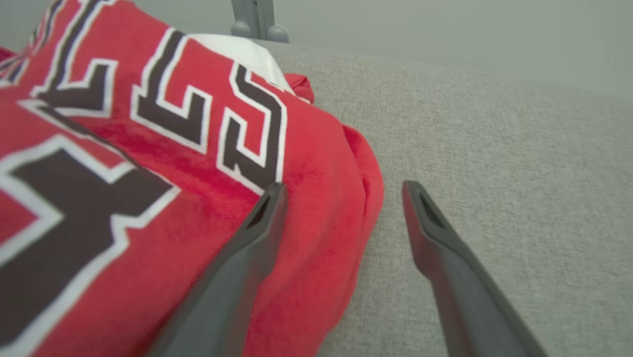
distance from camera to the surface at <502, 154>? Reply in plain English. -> Close to 179 mm.
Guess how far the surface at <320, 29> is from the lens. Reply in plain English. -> Maybe 503 mm.
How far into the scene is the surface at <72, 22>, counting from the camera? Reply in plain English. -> I'd say 103 mm.
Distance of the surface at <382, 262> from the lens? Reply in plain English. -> I'd estimate 133 mm.
